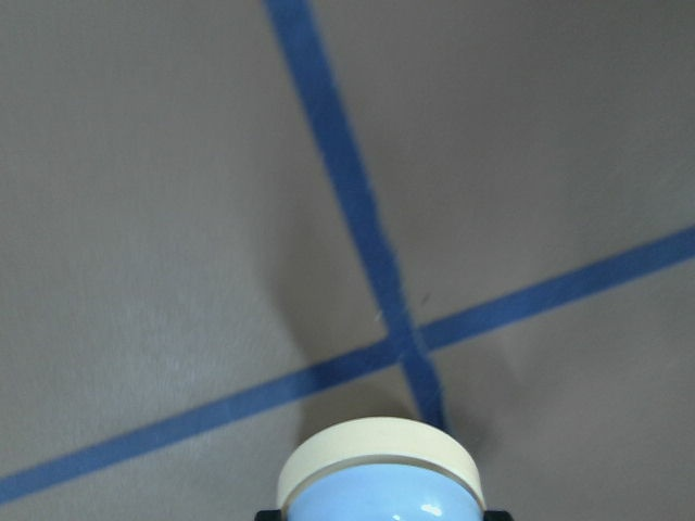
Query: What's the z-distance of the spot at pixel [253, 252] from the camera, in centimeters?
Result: 16.8
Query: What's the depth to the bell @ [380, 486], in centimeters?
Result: 14.1
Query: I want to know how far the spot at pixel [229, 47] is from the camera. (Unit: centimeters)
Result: 15.1
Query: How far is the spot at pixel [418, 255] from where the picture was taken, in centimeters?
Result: 16.9
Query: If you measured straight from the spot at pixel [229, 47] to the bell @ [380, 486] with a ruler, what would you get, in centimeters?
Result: 13.5
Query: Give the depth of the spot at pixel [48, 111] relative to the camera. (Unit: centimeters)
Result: 15.5
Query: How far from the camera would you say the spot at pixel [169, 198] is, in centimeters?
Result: 16.3
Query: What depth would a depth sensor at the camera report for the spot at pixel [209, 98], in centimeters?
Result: 15.4
